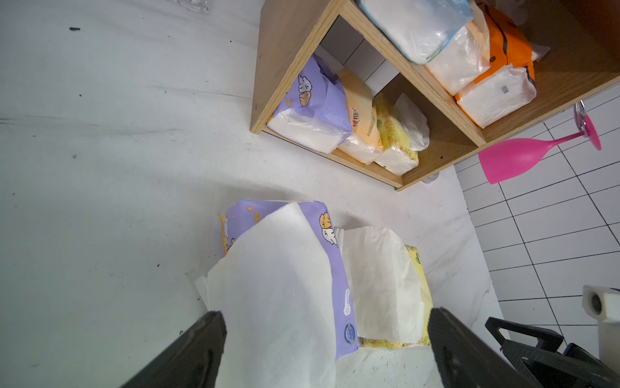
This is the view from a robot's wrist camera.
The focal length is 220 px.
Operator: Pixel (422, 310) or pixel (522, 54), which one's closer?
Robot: pixel (422, 310)
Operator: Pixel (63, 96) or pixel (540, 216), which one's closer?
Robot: pixel (63, 96)
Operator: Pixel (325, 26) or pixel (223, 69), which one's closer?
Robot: pixel (325, 26)
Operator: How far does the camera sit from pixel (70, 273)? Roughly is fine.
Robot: 144 millimetres
